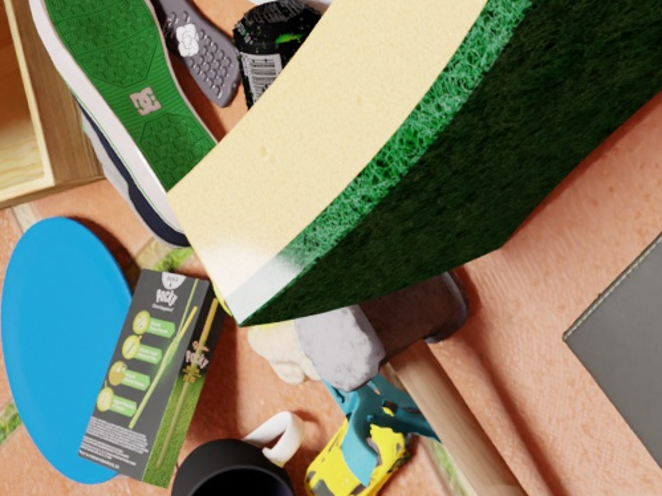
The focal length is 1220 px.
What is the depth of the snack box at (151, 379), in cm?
88.3
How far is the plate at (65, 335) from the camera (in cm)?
101.7
